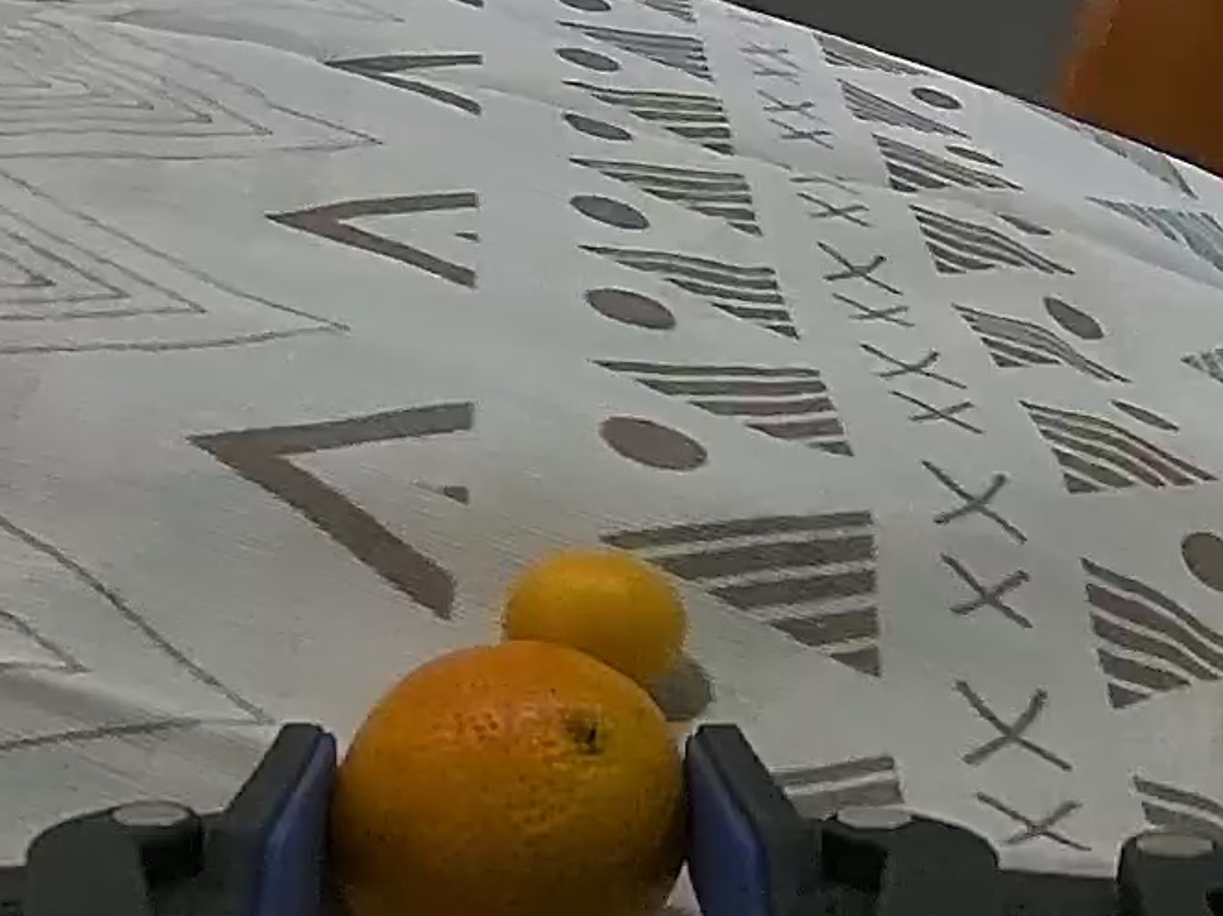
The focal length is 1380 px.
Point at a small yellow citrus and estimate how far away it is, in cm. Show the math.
Pixel: (597, 601)
Endpoints: (517, 579), (683, 636)
Apparent span = sqrt((683 - 517)**2 + (636 - 579)**2) = 176 px
Physical span ~ 2.5 cm
Depth = focal length * physical span / apparent span = 1380 * 2.5 / 176 = 19.6 cm
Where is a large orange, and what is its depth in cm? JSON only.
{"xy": [514, 783], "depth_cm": 12.9}
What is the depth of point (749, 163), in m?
0.36
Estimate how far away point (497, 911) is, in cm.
12.8
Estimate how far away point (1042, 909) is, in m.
0.10
